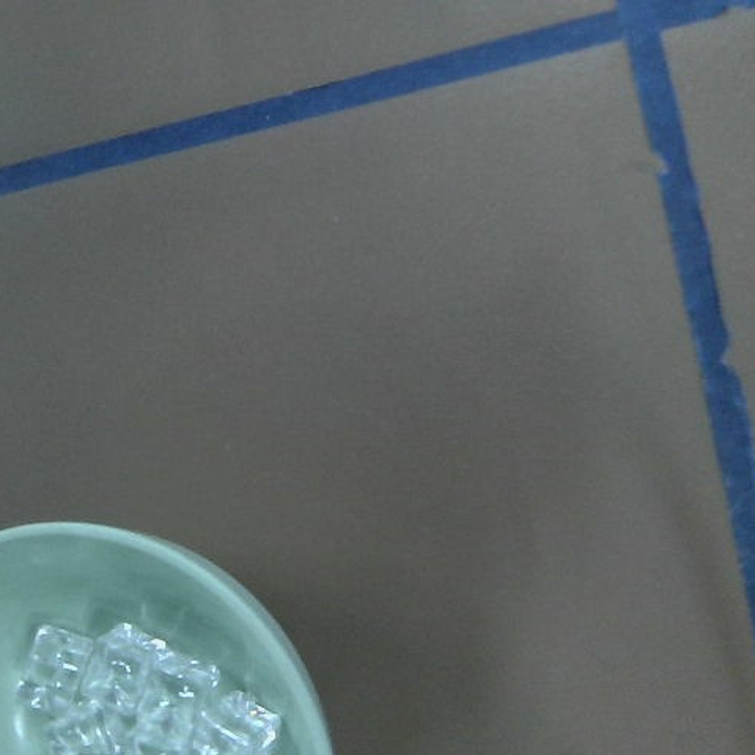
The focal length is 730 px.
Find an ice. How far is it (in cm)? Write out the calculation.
Pixel: (57, 661)
Opposite edges: (41, 712), (67, 631)
Size in the image = sqrt((67 - 41)**2 + (712 - 631)**2) = 85 px
Physical size ~ 2.7 cm
Distance = focal length * physical size / size in the image = 730 * 2.7 / 85 = 23.2 cm
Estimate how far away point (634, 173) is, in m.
0.213
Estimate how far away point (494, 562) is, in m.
0.215
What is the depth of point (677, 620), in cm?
20.4
